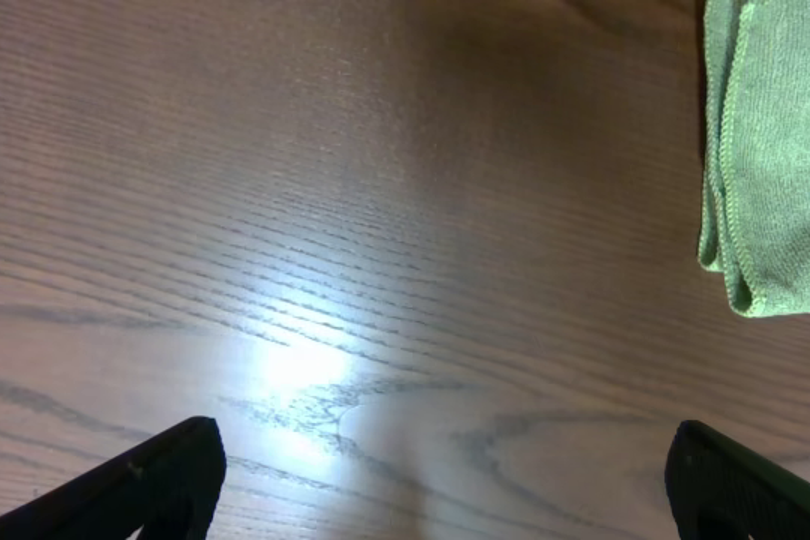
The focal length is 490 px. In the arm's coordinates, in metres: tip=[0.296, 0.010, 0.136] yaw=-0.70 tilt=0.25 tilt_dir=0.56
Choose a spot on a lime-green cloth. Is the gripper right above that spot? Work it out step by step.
Lime-green cloth: at (807, 237)
Going straight down, the gripper lands at: (414, 274)
Gap right in the image ≈ 0.182 m
Gap up in the image ≈ 0.023 m
Image right, in the arm's axes = (cos(yaw), sin(yaw)) = (cos(-0.70), sin(-0.70)) = (0.765, -0.644)
Image up, in the arm's axes = (-sin(yaw), cos(yaw)) = (0.644, 0.765)
Move = gap right × image right + gap up × image up = 0.182 × (0.765, -0.644) + 0.023 × (0.644, 0.765) = (0.154, -0.100) m
Target = tip + move = (0.296, 0.010) + (0.154, -0.100) = (0.450, -0.090) m
Length of the move = √(0.154² + (-0.100)²) = 0.184 m
Lined up (within 0.02 m)? 0.184 ≥ 0.02, so no
